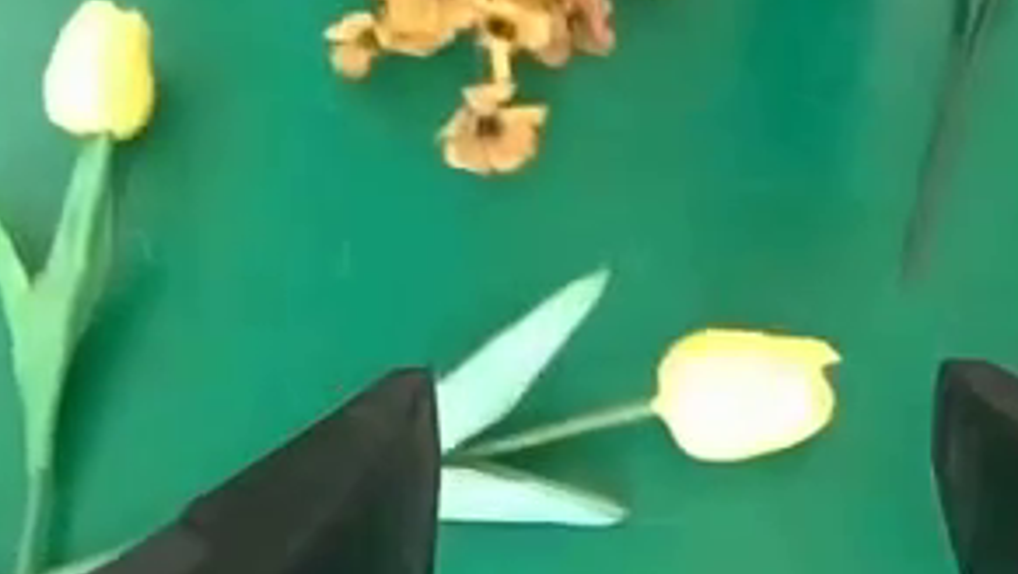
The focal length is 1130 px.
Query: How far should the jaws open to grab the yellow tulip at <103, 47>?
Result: 0.032m.
